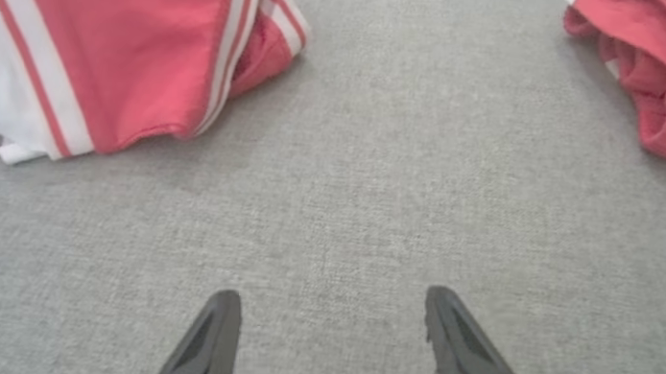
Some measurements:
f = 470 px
From point <35, 255>, how far is point <83, 52>, in metres? Roughly is fine. Approximately 0.07m.
depth from camera for point <121, 117>
Report lengths in metres. Roughly is fine. Approximately 0.18m.
How far off is point <295, 213> from whoever took this picture, in metres? Roughly is fine. Approximately 0.17m.
I'm trying to tell which is farther from the camera, point <21, 209> or point <562, 337>. Point <21, 209>.
Let me know whether point <83, 52> is farther from the camera than 0.24m. No.
depth from camera for point <181, 16>
Report lengths in metres. Roughly is fine. Approximately 0.18m.
Point <35, 255> closer than 0.2m to the lens? Yes.
